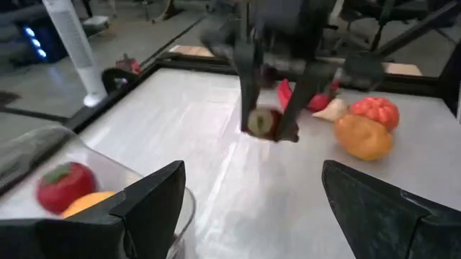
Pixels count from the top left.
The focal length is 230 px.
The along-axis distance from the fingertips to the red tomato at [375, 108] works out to 30.9 centimeters.
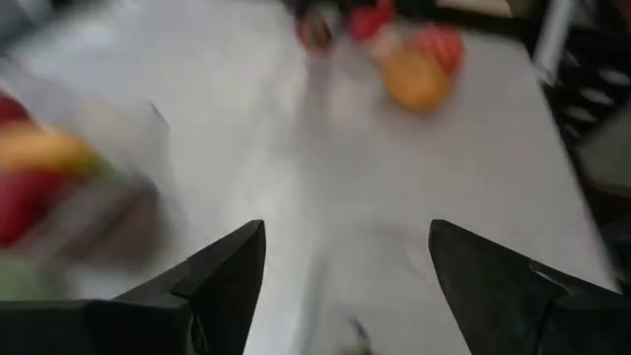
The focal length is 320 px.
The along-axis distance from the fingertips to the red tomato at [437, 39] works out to 36.8 centimeters.
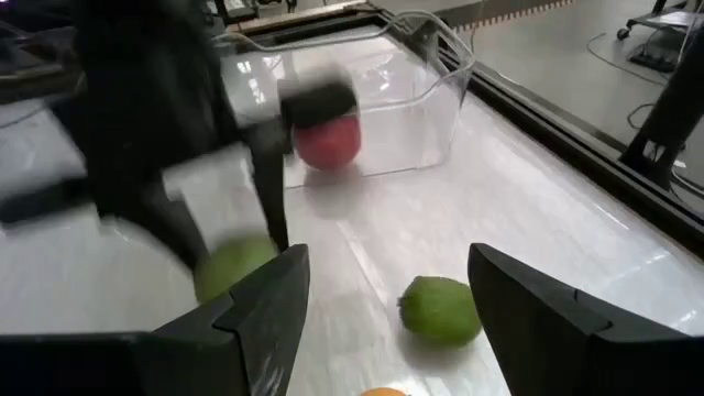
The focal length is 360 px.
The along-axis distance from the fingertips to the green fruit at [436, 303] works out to 9.6 centimeters.
